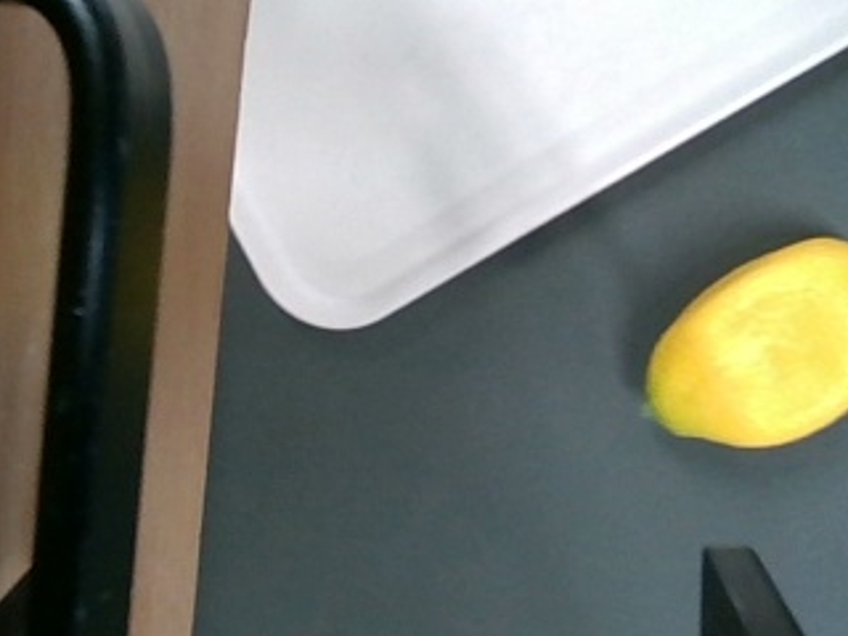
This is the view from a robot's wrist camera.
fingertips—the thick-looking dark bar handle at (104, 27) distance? Something like 9.0 cm.
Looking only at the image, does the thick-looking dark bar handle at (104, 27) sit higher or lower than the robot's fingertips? In the image, the thick-looking dark bar handle at (104, 27) appears higher than the robot's fingertips.
